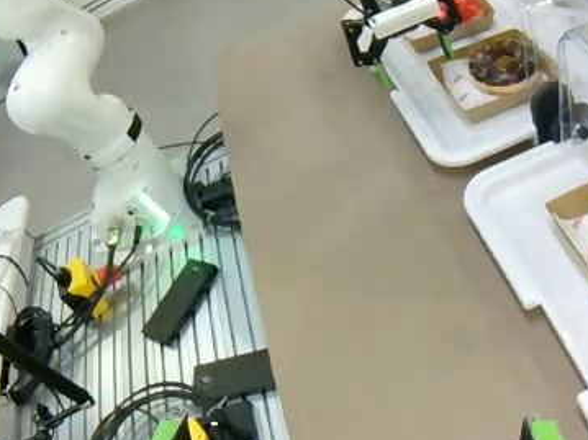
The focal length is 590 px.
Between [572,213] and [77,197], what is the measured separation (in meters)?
2.514

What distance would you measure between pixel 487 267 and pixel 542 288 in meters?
0.068

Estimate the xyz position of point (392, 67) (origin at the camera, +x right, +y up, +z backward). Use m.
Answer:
(0.144, 0.229, -0.860)

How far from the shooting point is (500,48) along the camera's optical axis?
753mm

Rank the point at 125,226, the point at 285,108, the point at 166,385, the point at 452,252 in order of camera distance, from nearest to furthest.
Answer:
the point at 452,252 → the point at 166,385 → the point at 285,108 → the point at 125,226

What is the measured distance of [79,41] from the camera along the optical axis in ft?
2.772

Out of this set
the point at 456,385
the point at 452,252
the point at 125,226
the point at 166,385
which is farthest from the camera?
the point at 125,226

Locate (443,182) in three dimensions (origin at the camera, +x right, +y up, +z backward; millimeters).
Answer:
(174, 46, -682)

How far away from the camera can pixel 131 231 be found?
1001 millimetres

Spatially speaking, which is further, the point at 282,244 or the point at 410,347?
the point at 282,244

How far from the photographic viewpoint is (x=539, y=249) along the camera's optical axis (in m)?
0.561

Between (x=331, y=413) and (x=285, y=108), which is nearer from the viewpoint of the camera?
(x=331, y=413)

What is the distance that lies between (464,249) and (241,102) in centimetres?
49.9

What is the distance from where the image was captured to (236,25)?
3.089 meters

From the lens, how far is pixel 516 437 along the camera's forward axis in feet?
1.499

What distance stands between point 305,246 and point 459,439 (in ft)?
0.996

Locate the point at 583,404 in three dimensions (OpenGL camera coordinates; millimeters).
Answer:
(236, -148, -427)

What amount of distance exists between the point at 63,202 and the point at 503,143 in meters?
2.485

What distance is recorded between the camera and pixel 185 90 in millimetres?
2826

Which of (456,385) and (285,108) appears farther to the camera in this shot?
(285,108)

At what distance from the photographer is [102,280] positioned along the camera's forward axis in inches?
37.96

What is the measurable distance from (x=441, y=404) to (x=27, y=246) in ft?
3.240

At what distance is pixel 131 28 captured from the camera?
12.292 ft
